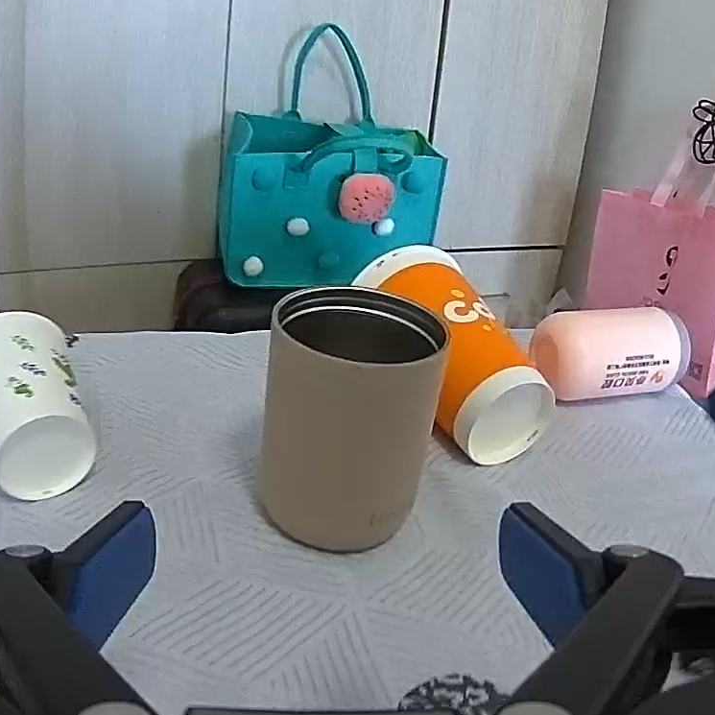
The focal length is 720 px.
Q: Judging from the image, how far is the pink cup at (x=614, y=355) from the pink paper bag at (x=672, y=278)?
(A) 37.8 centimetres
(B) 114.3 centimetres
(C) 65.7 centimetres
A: C
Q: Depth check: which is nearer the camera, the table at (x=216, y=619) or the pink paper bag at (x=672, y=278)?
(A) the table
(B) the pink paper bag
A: A
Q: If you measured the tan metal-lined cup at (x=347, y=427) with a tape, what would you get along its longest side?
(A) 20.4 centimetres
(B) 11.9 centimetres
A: B
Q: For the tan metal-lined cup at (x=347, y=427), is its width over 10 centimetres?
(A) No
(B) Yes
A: A
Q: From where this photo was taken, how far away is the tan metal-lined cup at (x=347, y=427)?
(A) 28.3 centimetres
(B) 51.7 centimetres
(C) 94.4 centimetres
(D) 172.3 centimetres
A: A
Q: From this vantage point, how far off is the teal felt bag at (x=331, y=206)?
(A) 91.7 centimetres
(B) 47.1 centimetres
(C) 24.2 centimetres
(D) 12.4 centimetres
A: A
